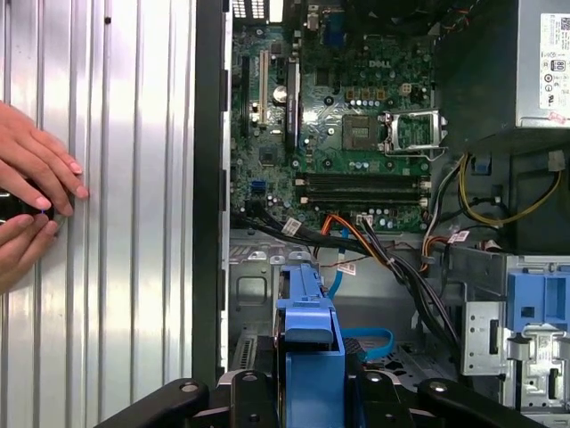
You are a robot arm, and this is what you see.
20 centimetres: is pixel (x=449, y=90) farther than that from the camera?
yes
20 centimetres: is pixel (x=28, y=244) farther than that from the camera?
yes
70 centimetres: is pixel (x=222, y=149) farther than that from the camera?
no
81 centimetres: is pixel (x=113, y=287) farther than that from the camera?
no
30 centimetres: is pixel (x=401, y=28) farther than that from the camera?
yes
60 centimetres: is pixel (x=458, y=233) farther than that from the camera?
no
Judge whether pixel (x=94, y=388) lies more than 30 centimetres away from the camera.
yes
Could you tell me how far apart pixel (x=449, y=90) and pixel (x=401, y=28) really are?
9.2 centimetres
